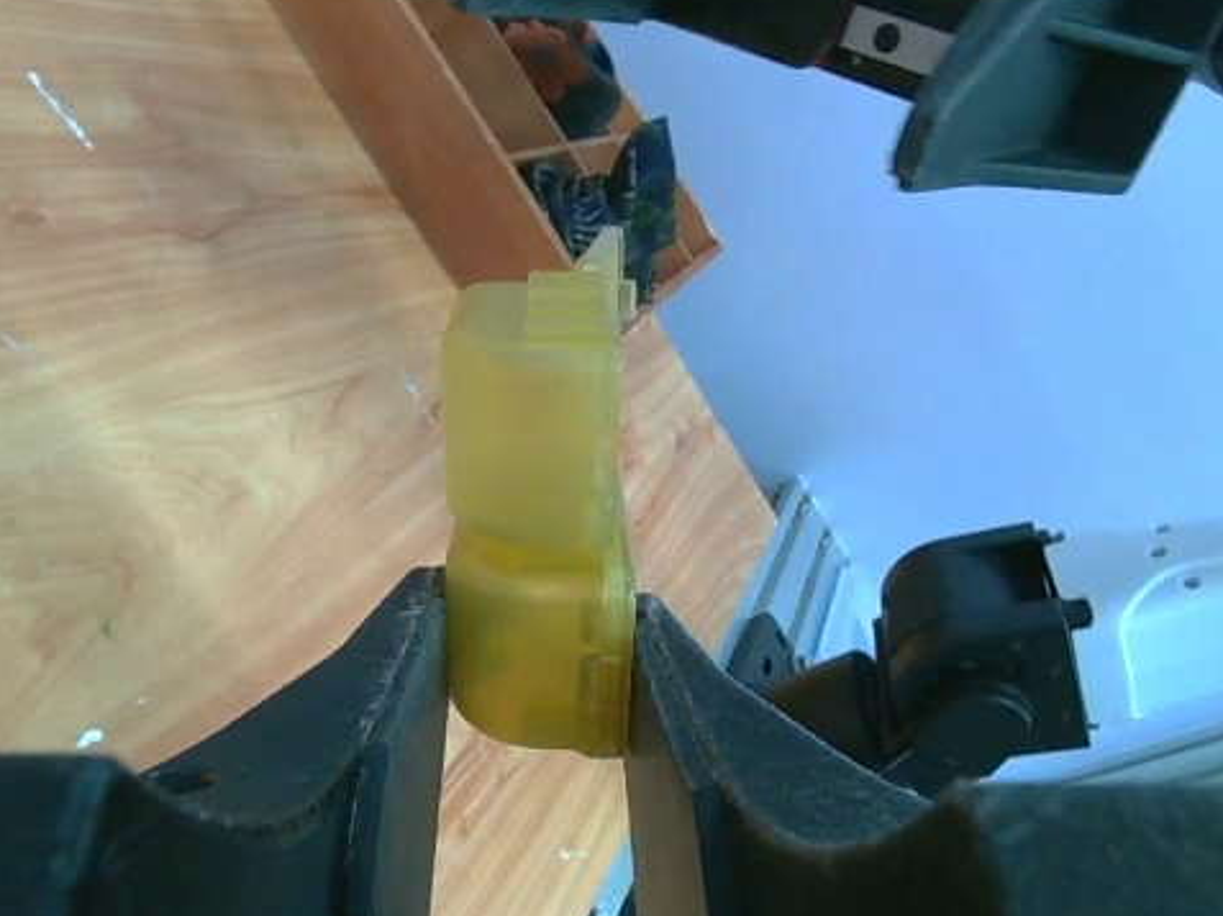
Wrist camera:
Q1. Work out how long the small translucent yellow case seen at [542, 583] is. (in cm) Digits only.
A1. 6.1

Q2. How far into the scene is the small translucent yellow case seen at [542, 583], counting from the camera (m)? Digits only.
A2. 0.120

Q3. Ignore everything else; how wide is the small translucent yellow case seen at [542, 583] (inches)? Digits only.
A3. 0.8

